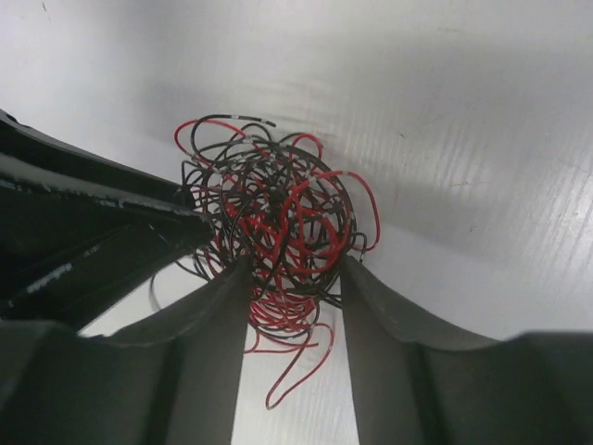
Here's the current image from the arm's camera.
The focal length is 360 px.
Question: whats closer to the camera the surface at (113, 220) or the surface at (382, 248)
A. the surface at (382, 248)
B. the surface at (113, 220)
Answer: B

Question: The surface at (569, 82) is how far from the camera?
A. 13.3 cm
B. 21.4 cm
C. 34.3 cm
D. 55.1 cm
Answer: A

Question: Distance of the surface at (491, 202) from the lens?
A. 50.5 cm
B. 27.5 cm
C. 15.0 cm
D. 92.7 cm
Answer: C

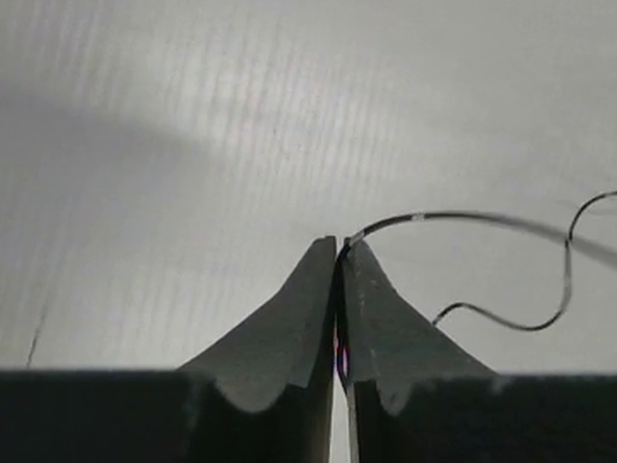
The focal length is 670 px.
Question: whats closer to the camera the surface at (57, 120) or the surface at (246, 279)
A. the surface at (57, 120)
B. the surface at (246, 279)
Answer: A

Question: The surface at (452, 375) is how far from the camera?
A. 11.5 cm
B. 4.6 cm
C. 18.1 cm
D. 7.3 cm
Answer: D

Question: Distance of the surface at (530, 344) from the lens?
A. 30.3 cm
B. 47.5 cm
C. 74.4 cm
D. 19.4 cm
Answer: A

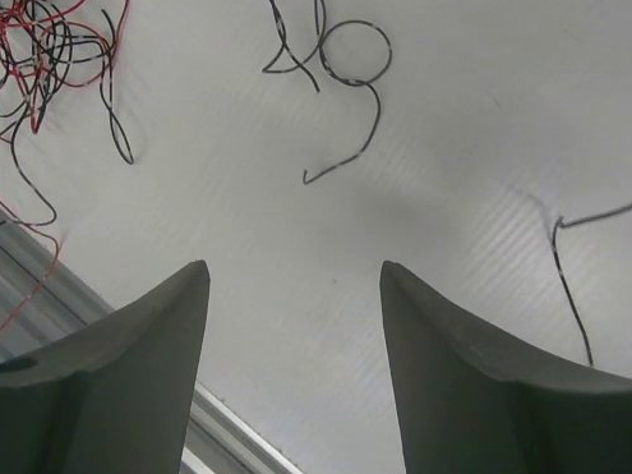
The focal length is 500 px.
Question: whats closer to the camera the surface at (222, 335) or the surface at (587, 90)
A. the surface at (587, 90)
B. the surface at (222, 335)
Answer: A

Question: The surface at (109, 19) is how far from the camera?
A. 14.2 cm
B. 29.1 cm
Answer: B

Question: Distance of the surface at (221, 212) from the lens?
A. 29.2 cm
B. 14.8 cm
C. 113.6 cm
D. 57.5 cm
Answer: A

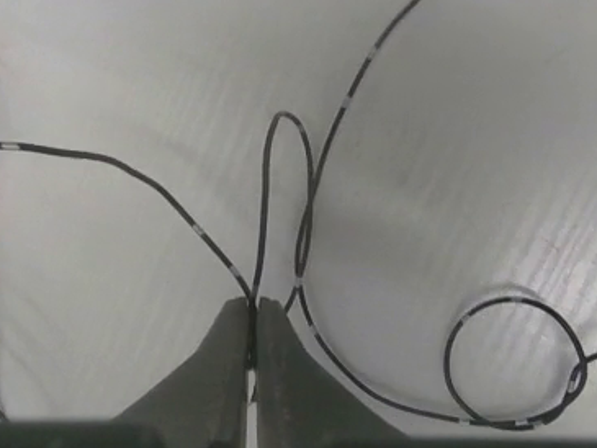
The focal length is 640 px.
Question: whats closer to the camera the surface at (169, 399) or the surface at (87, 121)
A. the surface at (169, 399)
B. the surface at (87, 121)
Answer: A

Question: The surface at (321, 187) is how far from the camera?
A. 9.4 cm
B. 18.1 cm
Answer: B

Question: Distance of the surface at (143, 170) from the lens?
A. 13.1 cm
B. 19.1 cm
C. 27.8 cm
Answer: B

